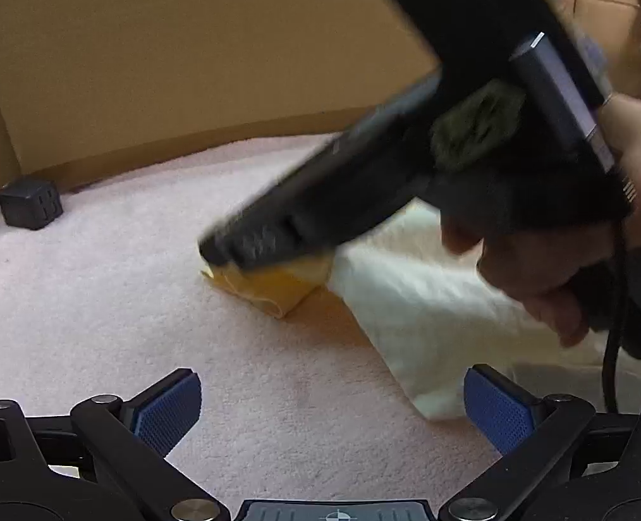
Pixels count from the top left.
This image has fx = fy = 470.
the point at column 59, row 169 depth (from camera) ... 44.3 centimeters
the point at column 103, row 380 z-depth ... 25.0 centimeters
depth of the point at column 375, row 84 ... 48.9 centimeters
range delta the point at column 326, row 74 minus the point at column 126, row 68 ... 6.2 centimeters
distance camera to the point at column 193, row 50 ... 41.6 centimeters
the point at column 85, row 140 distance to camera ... 43.5 centimeters
